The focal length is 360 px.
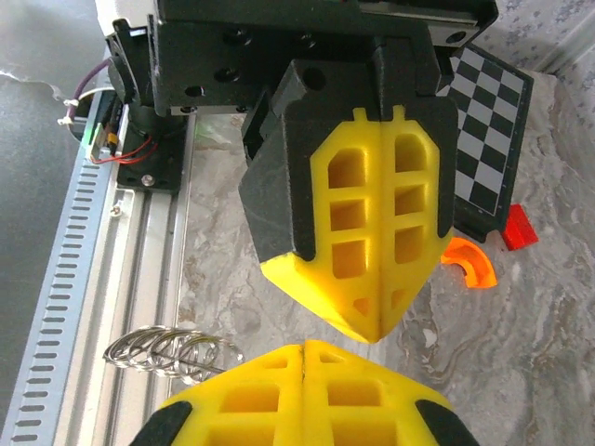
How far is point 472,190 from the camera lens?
496 mm

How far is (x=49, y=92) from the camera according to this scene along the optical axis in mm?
449

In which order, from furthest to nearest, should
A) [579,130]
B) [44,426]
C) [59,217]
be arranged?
1. [579,130]
2. [59,217]
3. [44,426]

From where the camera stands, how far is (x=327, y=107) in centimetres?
8.8

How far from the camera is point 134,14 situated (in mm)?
322

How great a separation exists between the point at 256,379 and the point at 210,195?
1.277ft

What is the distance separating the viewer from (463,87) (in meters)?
0.590

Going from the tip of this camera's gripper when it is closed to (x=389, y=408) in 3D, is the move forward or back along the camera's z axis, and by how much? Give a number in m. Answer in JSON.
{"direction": "back", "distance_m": 0.032}

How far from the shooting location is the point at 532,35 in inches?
28.75

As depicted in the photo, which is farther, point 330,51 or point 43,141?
point 43,141

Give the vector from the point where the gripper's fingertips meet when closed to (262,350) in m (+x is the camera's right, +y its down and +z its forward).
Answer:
(-0.039, 0.099, 0.288)

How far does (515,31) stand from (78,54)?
2.571 feet

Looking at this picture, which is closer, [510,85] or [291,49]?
[291,49]

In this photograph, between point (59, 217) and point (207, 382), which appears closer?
point (207, 382)

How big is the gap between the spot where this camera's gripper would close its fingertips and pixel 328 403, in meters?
0.027

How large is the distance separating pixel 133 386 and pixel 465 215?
43.9cm

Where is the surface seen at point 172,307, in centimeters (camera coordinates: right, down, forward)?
(-13.2, 8.8, 37.8)

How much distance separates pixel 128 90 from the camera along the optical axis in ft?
1.145

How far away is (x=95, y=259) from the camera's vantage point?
38.1cm

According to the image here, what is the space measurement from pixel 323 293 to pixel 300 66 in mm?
57

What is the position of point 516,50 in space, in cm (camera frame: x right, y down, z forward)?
(46.1, -36.7, 76.1)

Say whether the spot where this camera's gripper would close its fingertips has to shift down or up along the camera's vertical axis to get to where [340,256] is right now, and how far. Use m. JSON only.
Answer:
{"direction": "up", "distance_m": 0.026}

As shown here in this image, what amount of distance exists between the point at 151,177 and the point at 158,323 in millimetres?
168

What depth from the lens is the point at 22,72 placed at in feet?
1.481

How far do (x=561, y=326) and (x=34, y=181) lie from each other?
68.2 centimetres

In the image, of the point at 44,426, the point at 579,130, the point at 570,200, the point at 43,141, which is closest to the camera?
the point at 44,426

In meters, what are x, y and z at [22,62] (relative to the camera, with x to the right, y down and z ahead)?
(-0.350, -0.204, 0.457)
